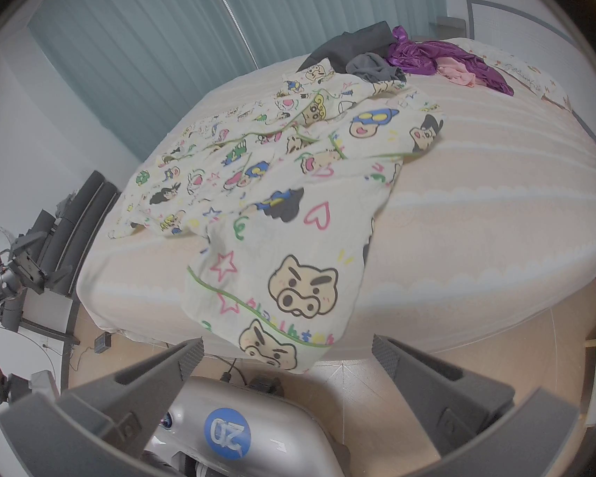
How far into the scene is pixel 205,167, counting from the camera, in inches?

10.8

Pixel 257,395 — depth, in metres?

0.231

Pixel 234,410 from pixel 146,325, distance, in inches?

7.5

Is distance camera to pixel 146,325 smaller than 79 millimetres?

no

